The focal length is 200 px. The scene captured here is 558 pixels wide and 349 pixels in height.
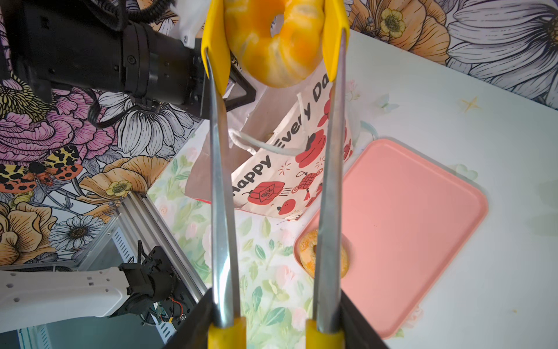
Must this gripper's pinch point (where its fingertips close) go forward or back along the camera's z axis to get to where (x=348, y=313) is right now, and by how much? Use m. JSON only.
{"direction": "back", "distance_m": 0.023}

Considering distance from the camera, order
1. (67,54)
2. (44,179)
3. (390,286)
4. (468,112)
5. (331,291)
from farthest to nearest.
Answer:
(44,179) > (468,112) > (390,286) > (67,54) > (331,291)

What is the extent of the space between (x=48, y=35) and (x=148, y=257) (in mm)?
490

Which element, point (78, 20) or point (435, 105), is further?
point (435, 105)

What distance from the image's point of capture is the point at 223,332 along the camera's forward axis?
2.75 inches

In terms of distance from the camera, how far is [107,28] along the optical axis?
15.5 centimetres

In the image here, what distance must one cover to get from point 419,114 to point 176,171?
0.62 meters

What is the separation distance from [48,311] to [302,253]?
38.1cm

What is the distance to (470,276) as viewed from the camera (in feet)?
1.06

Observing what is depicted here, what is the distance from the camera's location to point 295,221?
42.9 cm

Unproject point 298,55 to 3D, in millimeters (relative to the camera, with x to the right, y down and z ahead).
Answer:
(15, -70, 115)

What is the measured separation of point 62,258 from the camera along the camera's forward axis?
0.57m

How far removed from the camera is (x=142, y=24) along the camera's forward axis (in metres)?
0.17

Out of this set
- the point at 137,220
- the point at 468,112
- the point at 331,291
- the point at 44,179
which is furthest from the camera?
the point at 137,220

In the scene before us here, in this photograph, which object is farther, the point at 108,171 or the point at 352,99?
the point at 108,171

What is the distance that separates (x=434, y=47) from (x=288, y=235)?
18.80 inches

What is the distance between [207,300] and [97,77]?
0.617 feet

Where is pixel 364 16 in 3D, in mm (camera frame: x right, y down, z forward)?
(213, -363, 458)

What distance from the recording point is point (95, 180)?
509 mm

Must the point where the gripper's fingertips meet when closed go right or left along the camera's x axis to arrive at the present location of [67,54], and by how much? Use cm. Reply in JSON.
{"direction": "left", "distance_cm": 15.2}

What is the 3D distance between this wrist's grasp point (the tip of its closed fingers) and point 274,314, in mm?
366

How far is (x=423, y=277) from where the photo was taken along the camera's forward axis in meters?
0.34

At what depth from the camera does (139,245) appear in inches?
19.63

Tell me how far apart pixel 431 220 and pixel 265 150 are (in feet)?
1.12

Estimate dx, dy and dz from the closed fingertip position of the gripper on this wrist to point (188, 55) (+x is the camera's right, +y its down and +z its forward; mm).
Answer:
(-82, -162, 90)

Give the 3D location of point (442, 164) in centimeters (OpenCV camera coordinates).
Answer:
(32.3, -3.3, 37.4)

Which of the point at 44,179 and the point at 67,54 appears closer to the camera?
the point at 67,54
